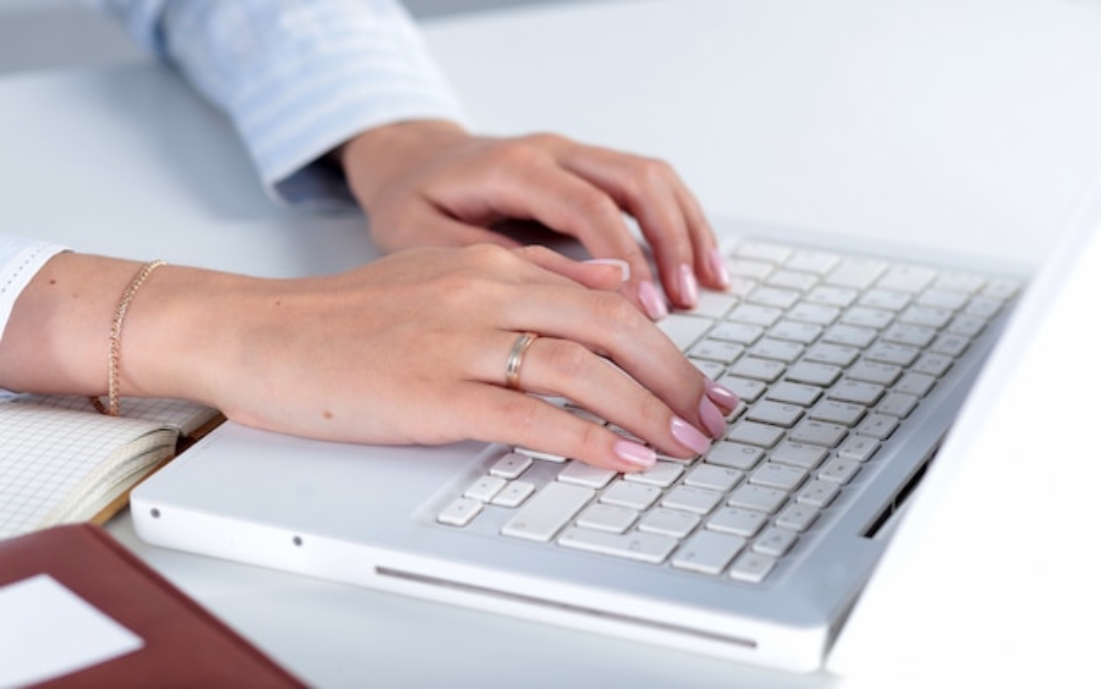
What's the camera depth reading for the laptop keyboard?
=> 882 mm.
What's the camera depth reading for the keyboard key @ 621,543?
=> 798 mm.
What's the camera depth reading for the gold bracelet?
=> 905 mm.
